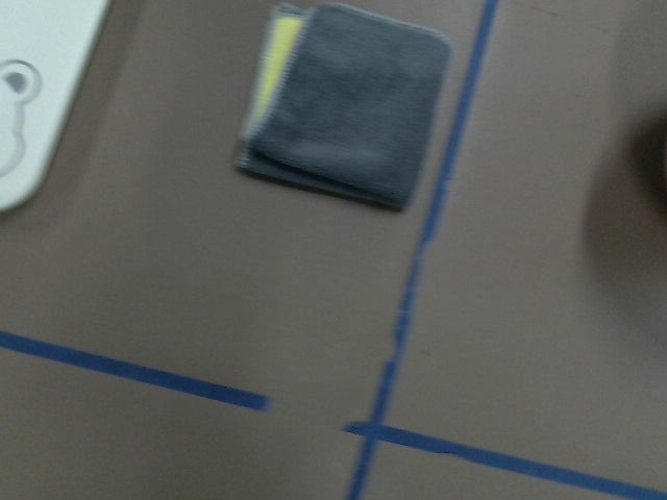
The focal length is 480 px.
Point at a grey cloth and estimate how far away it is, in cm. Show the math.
Position in the image: (350, 105)
Endpoints: (255, 79), (433, 123)
Span in the image = sqrt((433 - 255)^2 + (123 - 79)^2) = 183 px
Physical span: about 12.7 cm
Depth = focal length * physical span / span in the image = 480 * 12.7 / 183 = 33.3 cm
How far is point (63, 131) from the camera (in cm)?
31.8
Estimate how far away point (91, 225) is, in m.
0.314
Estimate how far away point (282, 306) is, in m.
0.318
